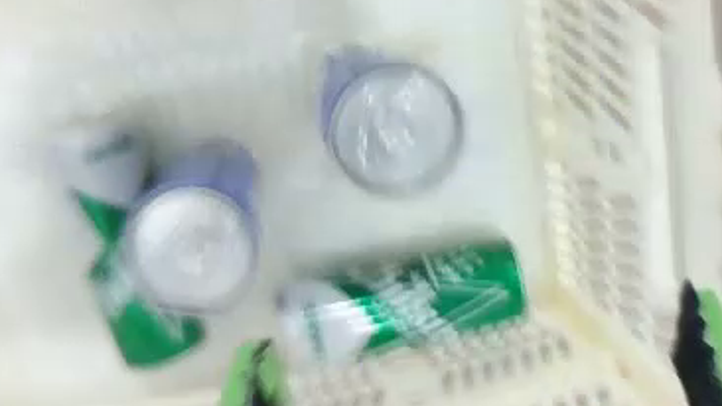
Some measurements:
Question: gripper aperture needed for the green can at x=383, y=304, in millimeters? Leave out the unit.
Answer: 49

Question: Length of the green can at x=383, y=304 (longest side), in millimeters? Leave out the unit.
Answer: 133

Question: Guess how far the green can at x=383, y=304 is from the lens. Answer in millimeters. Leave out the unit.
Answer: 366

